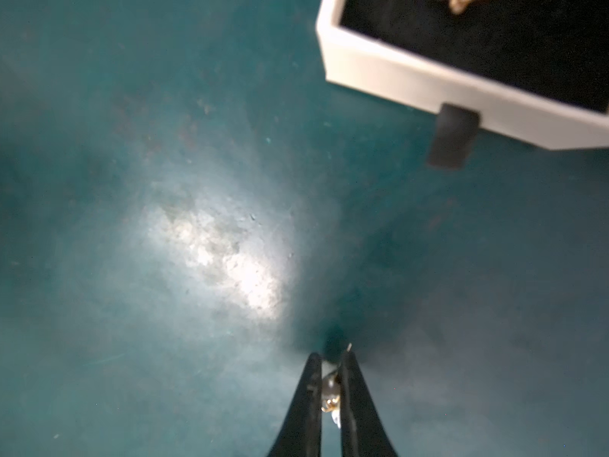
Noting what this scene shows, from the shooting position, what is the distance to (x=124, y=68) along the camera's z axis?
95mm

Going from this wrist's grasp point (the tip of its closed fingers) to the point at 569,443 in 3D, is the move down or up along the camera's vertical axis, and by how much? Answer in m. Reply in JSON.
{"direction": "down", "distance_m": 0.036}

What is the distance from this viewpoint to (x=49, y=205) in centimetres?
10.9

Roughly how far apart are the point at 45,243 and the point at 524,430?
0.704ft

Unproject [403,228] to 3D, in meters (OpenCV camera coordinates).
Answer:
(0.038, 0.000, 0.094)

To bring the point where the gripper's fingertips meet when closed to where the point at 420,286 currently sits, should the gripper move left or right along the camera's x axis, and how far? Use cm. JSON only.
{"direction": "right", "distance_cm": 3.5}

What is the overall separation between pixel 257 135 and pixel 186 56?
0.035 m

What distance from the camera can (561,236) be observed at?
88mm

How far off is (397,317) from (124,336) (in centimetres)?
11.8

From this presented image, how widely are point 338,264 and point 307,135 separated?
0.047 metres

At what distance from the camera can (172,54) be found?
0.093 meters

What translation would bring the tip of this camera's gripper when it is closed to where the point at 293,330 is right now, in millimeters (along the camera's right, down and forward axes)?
(-15, -10, 13)

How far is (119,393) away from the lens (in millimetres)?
124

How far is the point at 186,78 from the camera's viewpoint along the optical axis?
0.093m

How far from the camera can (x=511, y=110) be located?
0.195 ft

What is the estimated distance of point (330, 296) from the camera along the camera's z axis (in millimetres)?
103

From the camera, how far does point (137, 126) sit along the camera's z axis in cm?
9.9

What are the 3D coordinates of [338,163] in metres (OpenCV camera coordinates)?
(0.013, -0.022, 0.093)

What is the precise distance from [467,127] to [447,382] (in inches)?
3.75

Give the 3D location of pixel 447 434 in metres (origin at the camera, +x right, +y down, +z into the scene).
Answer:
(0.063, 0.084, 0.109)

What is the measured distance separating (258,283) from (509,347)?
104 millimetres

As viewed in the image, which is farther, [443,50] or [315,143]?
[315,143]

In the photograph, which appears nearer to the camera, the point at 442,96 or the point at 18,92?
the point at 442,96

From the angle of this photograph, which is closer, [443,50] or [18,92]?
[443,50]

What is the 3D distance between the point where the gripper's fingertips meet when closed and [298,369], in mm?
22
